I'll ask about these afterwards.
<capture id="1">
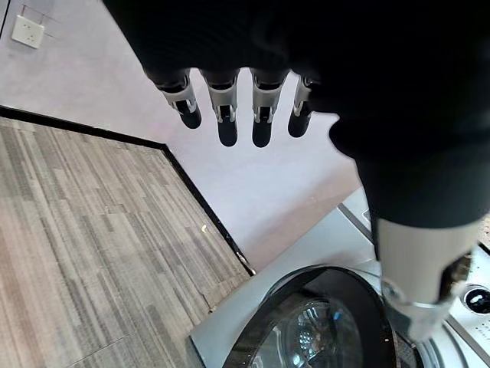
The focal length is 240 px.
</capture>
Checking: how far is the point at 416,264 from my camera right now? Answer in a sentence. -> The distance from the camera to the point at 416,264 is 7.5 centimeters.
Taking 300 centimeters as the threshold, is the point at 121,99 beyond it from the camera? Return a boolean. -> false
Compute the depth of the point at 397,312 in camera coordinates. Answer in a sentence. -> The distance between the lens and the point at 397,312 is 9.5 centimeters.
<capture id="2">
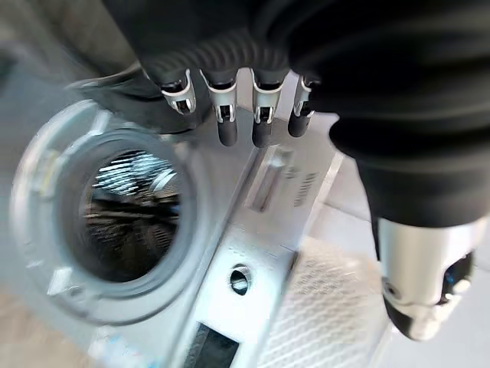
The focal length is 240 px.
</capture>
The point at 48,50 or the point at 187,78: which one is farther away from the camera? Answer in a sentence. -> Measured from the camera, the farther of the point at 48,50 and the point at 187,78 is the point at 48,50.
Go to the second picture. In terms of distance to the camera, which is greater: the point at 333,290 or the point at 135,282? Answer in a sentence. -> Of the point at 333,290 and the point at 135,282, the more remote from the camera is the point at 135,282.
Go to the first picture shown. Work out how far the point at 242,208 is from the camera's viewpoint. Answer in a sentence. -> Seen from the camera, the point at 242,208 lies at a depth of 124.2 centimeters.
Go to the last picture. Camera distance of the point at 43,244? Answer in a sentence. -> The point at 43,244 sits 49.7 centimeters from the camera.
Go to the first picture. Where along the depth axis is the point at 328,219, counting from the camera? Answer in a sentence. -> In camera coordinates, the point at 328,219 has a depth of 58.8 centimeters.
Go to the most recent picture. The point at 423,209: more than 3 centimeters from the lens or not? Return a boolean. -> true
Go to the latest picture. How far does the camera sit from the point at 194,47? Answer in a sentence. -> The distance from the camera to the point at 194,47 is 6.6 centimeters.
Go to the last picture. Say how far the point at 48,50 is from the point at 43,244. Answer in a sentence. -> The Euclidean distance from the point at 48,50 to the point at 43,244 measures 42.4 centimeters.
